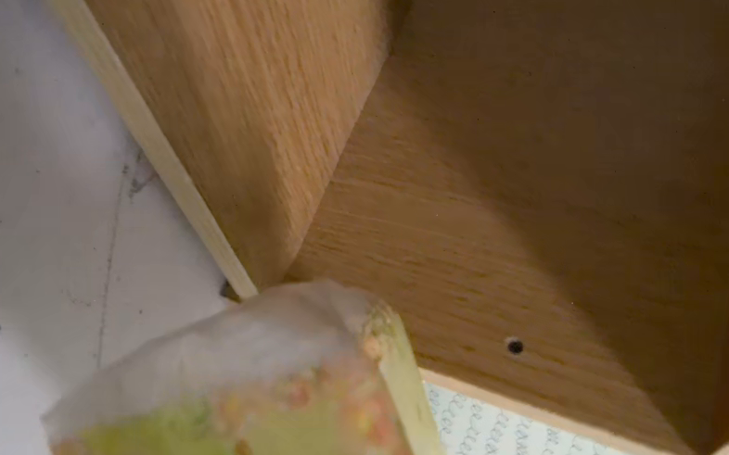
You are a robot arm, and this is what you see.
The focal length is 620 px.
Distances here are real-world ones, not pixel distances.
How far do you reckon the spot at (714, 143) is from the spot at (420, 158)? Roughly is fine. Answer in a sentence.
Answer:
They're about 99mm apart.
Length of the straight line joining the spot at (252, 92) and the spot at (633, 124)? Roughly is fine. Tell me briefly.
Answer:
About 138mm.
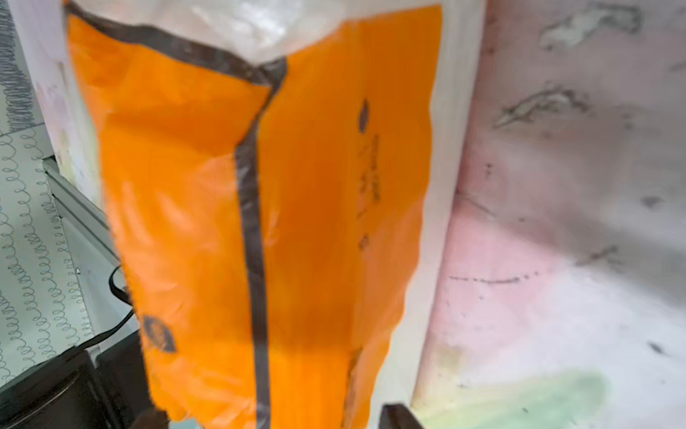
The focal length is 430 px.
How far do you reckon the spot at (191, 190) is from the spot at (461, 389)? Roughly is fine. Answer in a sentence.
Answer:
They're about 129mm apart.
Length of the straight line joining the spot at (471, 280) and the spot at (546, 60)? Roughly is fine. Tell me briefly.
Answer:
About 66mm.
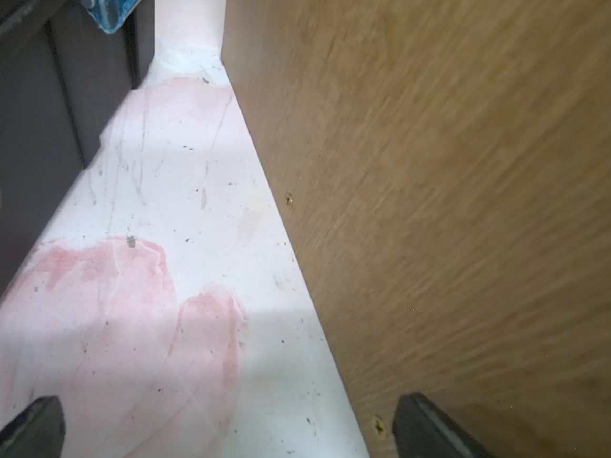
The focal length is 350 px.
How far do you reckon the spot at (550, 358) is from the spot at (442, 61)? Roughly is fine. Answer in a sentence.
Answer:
They're about 61mm apart.
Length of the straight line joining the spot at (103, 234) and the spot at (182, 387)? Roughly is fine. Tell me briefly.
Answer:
About 78mm.
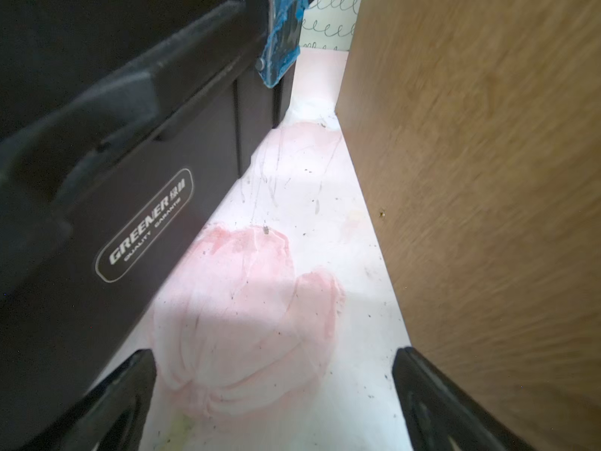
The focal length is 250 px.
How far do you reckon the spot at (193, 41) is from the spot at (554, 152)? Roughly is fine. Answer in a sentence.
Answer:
They're about 118mm apart.
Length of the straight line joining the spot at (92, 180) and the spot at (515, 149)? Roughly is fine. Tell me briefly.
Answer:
About 131mm.
